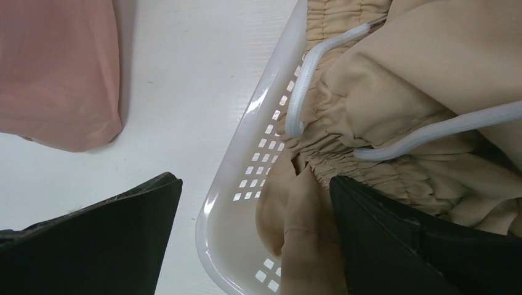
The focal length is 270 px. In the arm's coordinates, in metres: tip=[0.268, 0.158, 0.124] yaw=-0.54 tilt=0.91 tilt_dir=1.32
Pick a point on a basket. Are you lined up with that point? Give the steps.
Basket: pixel (258, 153)
Going straight down, the gripper lands at: (275, 171)
Error right in the image ≈ -0.008 m
Error up in the image ≈ 0.013 m
Image right, in the arm's axes = (cos(yaw), sin(yaw)) = (cos(-0.54), sin(-0.54)) = (0.858, -0.514)
Image up, in the arm's axes = (-sin(yaw), cos(yaw)) = (0.514, 0.858)
Move = error right × image right + error up × image up = -0.008 × (0.858, -0.514) + 0.013 × (0.514, 0.858) = (0.000, 0.015) m
New position = tip + move = (0.268, 0.158) + (0.000, 0.015) = (0.268, 0.173) m
Distance to move = √(0.000² + 0.015²) = 0.015 m
Lined up (within 0.02 m)? 0.015 < 0.02, so yes
